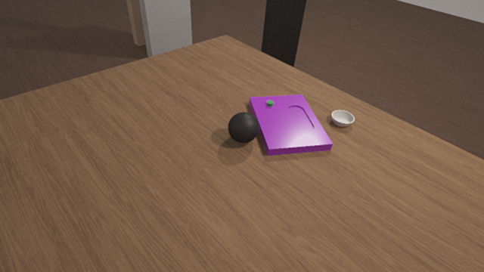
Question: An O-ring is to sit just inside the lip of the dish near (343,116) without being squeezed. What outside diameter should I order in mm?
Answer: ~50 millimeters

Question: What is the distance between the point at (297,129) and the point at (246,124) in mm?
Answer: ~132 millimeters

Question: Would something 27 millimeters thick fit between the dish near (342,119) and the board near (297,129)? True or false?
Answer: true

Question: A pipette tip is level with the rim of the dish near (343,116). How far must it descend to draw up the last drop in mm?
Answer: ~14 millimeters

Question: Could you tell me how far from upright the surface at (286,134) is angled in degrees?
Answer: ~90°

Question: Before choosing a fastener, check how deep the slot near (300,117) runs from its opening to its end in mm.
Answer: ~3 millimeters

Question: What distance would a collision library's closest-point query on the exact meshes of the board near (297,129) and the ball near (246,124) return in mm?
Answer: ~12 millimeters

